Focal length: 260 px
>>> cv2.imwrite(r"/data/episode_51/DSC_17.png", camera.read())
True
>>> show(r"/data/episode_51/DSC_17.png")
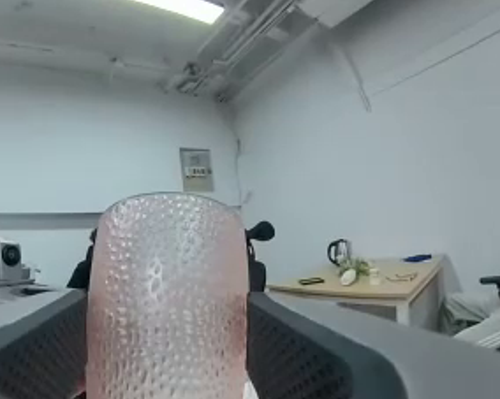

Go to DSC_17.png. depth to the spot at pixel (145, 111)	2.83 metres
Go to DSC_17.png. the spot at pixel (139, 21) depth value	2.17 metres
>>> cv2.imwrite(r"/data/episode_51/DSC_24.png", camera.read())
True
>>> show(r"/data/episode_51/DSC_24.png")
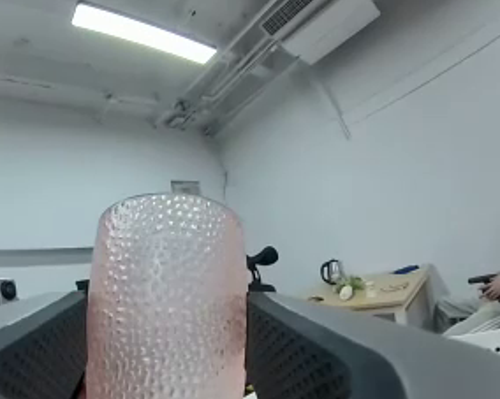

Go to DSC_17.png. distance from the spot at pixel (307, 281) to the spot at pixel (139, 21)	2.81 metres
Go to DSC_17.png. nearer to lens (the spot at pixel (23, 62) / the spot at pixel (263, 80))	The spot at pixel (23, 62)
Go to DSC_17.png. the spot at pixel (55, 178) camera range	2.08 metres
